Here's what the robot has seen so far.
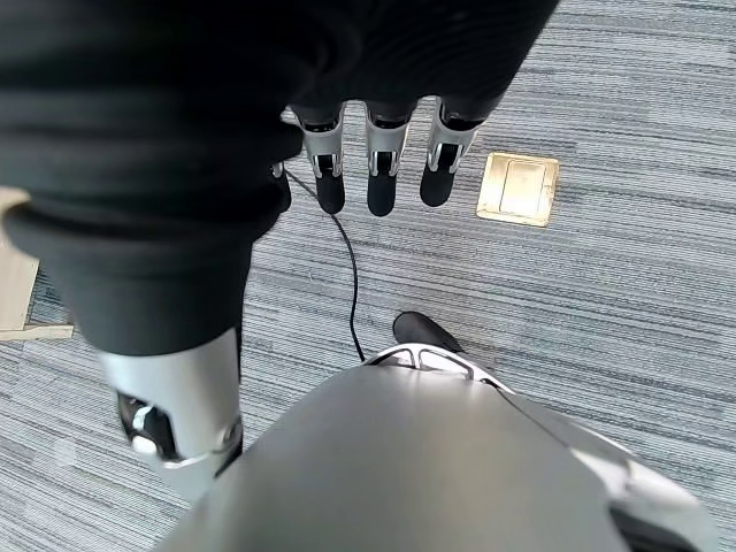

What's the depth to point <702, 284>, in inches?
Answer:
around 19.7 inches
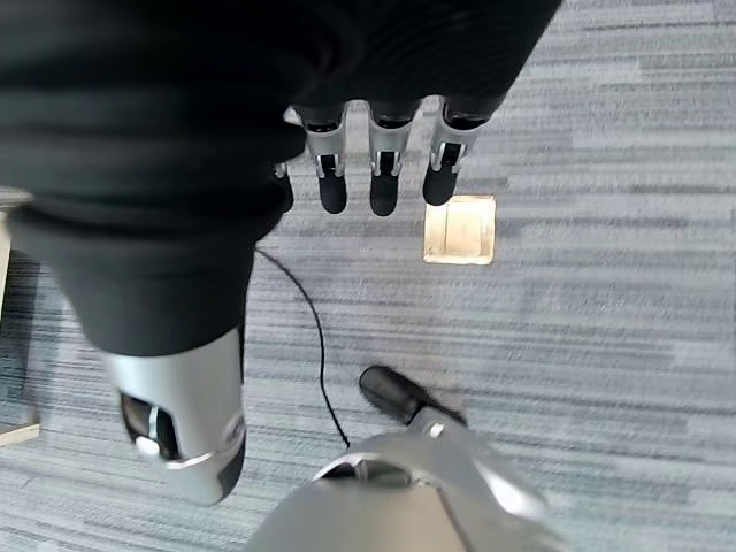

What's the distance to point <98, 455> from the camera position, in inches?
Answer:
around 26.2 inches
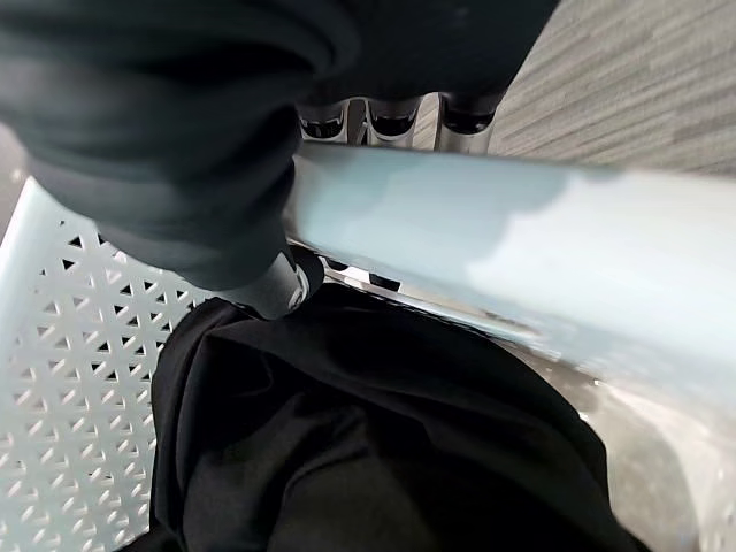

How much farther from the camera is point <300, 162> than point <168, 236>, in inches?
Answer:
around 1.1 inches
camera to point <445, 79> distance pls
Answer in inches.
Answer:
around 2.9 inches
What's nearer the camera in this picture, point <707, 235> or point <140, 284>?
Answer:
point <707, 235>
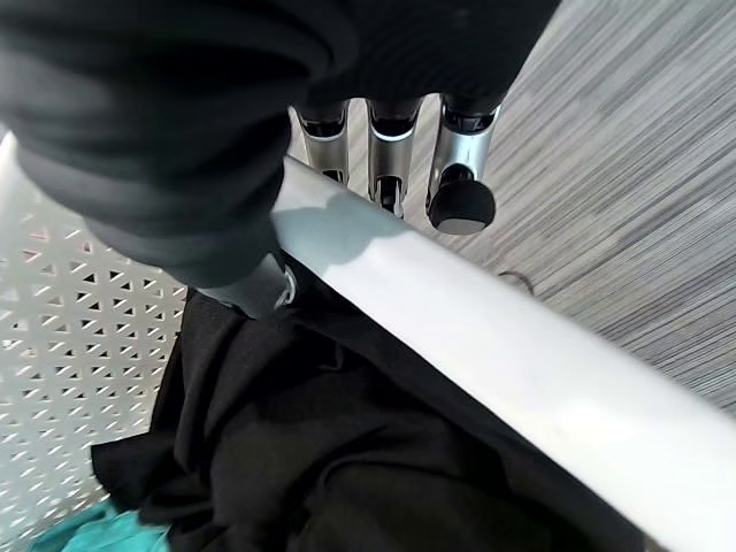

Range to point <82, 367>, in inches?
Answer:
around 7.3 inches
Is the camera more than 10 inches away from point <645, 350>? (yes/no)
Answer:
yes
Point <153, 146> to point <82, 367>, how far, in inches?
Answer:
around 7.5 inches
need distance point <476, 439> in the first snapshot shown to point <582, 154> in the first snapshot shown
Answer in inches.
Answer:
around 23.2 inches
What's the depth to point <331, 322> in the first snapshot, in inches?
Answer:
around 23.6 inches
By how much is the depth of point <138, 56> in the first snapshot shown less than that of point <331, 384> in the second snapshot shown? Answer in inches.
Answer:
22.5 inches
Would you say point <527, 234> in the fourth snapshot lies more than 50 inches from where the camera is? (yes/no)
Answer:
no
